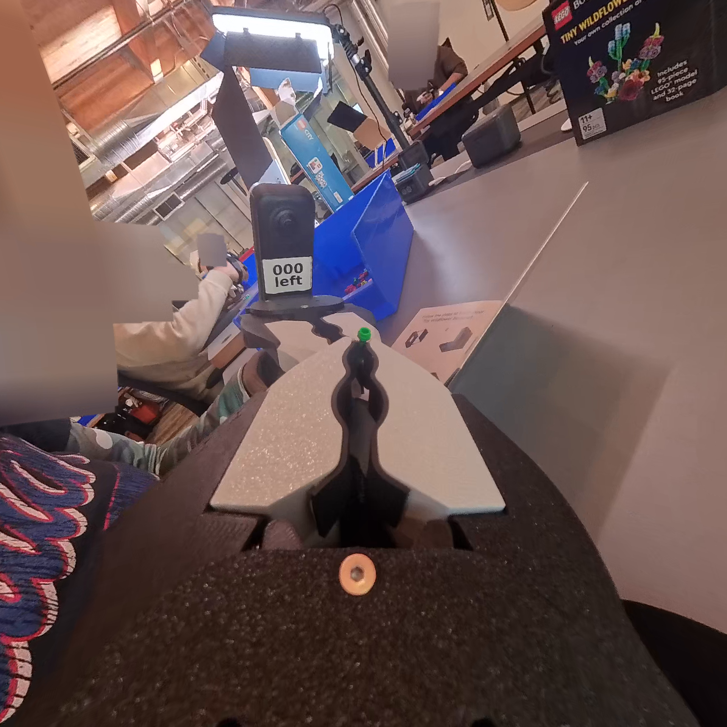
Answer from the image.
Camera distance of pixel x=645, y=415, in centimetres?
about 13.4 centimeters
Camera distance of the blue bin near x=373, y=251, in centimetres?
about 33.8 centimeters
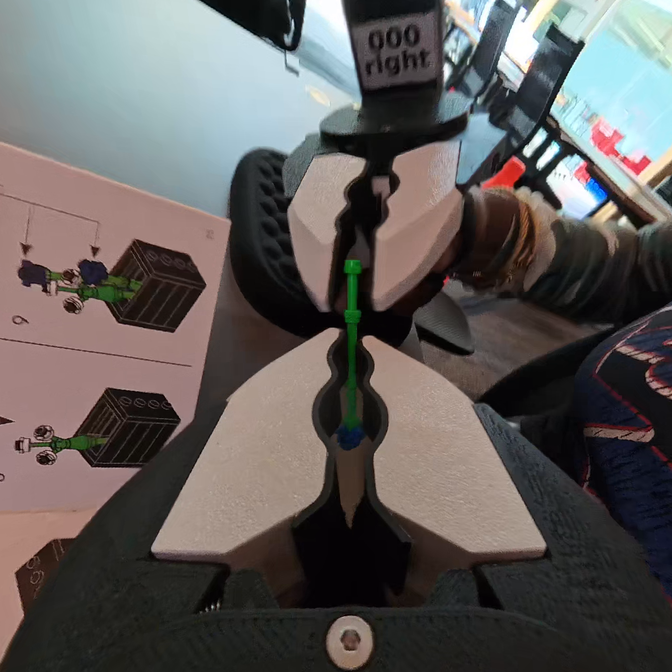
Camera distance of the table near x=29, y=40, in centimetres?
about 29.1 centimeters
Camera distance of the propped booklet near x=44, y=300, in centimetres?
about 11.8 centimeters
